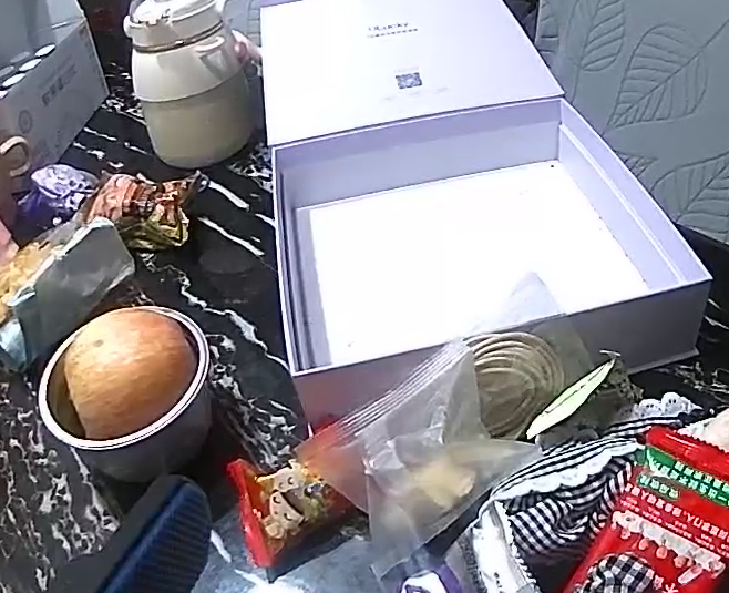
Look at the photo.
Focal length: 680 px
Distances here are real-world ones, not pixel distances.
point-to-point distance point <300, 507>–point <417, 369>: 84 mm
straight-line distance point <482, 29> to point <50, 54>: 438 mm
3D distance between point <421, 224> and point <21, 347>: 291 mm
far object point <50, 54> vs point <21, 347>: point <50, 54>
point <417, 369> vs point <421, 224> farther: point <421, 224>
